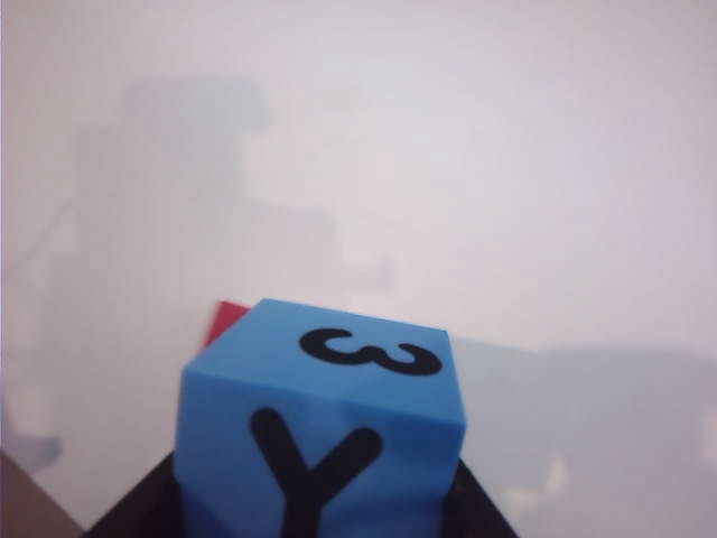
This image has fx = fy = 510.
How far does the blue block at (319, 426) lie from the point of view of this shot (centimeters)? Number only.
9.1

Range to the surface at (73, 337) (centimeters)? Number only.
30.0

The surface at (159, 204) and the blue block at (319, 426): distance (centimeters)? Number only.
25.4

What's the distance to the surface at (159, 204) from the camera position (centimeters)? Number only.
30.8

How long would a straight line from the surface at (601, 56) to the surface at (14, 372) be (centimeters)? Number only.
38.7

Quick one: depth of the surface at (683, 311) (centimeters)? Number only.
26.5

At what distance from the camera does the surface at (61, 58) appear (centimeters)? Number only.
33.3

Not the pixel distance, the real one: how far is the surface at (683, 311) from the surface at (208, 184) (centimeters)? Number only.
27.2

